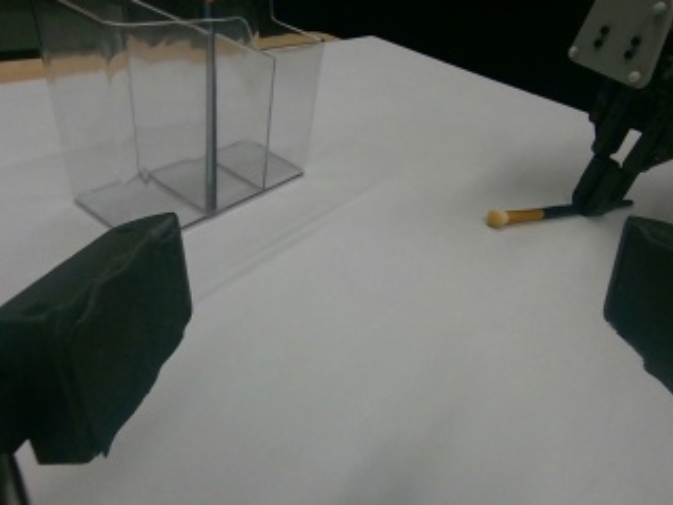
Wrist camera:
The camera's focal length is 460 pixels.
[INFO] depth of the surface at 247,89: 225 millimeters
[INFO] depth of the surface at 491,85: 585 millimeters
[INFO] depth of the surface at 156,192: 215 millimeters
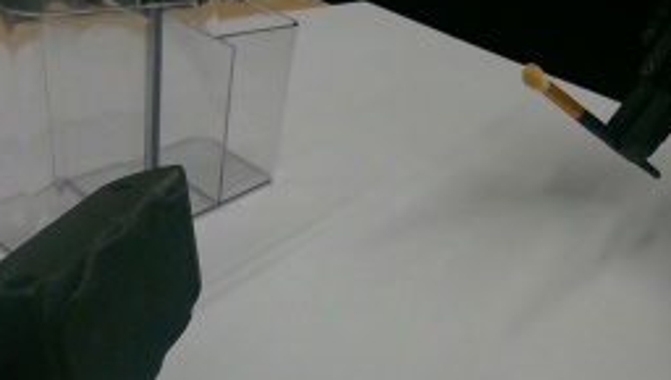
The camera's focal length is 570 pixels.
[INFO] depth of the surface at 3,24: 174 millimeters
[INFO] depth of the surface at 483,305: 254 millimeters
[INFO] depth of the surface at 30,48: 177 millimeters
